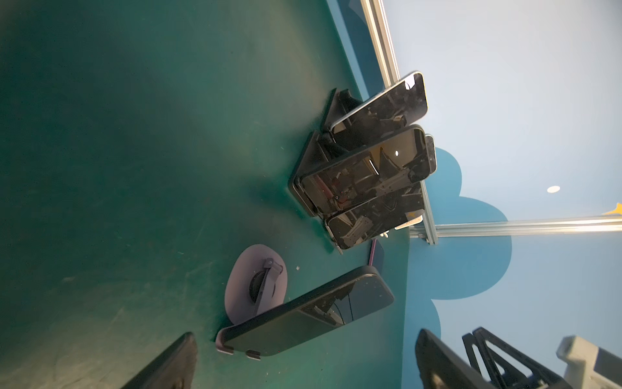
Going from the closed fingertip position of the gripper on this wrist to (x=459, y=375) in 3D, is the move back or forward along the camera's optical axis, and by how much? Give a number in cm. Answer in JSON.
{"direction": "back", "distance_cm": 2.7}

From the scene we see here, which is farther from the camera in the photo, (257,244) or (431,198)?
(431,198)

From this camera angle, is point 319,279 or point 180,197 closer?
point 180,197

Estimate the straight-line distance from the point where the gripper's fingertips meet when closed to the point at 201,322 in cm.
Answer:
12.6

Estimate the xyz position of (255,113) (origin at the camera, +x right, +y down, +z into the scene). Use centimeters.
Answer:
(-5.7, -10.2, 24.3)

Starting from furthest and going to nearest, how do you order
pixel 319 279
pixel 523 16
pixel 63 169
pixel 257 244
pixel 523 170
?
pixel 523 170 > pixel 523 16 > pixel 319 279 > pixel 257 244 > pixel 63 169

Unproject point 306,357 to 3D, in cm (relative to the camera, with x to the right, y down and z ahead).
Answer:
(0.0, 17.8, 28.7)

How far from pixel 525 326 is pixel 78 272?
968 mm

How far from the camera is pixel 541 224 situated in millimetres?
736

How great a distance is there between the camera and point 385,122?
1.099ft

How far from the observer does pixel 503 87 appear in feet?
1.555

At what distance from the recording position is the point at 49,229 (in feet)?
0.382

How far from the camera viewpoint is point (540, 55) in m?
0.420

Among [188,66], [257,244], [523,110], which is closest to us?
[188,66]

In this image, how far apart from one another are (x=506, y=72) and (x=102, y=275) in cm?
70.0

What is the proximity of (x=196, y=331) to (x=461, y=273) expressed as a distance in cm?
89.9

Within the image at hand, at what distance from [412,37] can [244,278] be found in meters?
0.533

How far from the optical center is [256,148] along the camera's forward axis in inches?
9.46

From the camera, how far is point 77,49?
0.427ft

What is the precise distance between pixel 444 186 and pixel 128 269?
33.09 inches

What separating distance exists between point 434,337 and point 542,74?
634mm

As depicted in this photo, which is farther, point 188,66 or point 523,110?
point 523,110

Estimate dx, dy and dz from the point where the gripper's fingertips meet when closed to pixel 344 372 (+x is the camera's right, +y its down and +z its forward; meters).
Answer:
(0.064, 0.202, 0.273)

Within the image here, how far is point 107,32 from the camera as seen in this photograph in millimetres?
142

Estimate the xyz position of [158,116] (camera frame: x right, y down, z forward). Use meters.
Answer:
(-0.111, -0.067, 0.163)

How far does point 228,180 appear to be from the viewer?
0.685 feet

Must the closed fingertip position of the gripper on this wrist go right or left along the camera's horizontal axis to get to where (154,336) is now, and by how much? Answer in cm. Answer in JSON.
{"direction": "left", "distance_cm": 10.6}
